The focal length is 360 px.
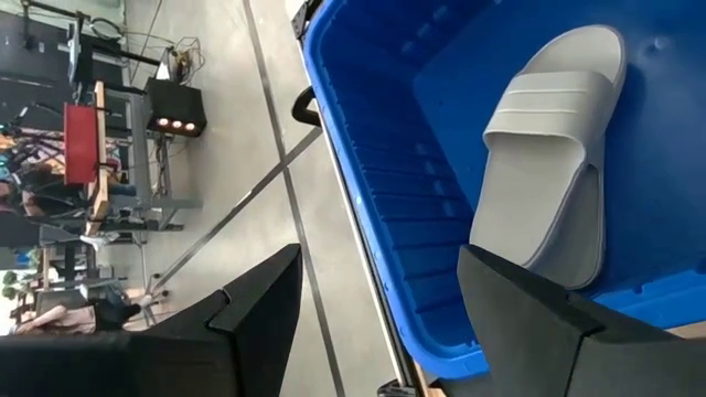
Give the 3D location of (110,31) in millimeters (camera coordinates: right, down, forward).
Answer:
(-2754, -1919, 3983)

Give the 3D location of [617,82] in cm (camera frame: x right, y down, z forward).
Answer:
(24.2, -11.1, 32.7)

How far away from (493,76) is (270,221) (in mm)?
2306

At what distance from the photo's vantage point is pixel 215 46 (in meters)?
3.500

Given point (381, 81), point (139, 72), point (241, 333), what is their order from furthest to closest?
point (139, 72)
point (381, 81)
point (241, 333)

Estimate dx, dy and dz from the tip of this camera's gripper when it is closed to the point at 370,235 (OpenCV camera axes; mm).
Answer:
(5, 16, 261)

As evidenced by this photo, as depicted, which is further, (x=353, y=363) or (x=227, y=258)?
(x=227, y=258)

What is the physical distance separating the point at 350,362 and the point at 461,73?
5.903 feet

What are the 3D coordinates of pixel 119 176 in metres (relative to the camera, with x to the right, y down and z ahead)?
(-2.163, -0.227, 3.255)

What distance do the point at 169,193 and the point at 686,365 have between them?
4.097 m

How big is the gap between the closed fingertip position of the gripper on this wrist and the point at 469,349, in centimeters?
24.2

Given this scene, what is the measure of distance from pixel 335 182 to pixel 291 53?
1078mm

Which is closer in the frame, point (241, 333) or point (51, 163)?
point (241, 333)

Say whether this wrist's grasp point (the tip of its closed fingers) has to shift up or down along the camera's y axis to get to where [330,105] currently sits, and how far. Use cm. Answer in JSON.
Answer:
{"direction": "up", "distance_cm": 13.5}

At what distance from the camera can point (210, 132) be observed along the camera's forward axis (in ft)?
11.470

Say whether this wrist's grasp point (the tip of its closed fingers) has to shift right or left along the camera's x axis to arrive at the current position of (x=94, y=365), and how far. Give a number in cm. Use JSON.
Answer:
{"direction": "left", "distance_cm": 3.5}

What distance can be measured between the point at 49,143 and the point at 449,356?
4074mm

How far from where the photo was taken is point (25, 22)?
10.768ft

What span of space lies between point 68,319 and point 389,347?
404.6 centimetres

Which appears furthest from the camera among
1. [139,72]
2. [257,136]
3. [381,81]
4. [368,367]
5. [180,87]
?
[139,72]

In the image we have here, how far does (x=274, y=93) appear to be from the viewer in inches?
105.86

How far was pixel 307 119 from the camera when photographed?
81.5 cm

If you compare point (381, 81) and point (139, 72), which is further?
point (139, 72)

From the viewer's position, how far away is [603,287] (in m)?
0.383

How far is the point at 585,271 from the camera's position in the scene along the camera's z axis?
358 millimetres

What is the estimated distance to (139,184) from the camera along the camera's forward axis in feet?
10.615

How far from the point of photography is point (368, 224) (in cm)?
37.2
